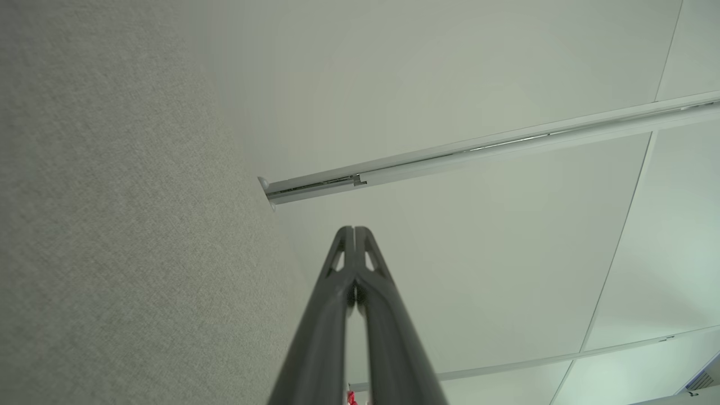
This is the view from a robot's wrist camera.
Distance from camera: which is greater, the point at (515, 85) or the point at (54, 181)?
the point at (515, 85)
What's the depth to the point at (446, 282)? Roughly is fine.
37 inches
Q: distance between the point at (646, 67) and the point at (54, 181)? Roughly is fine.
38 inches
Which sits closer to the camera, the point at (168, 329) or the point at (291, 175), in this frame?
the point at (168, 329)
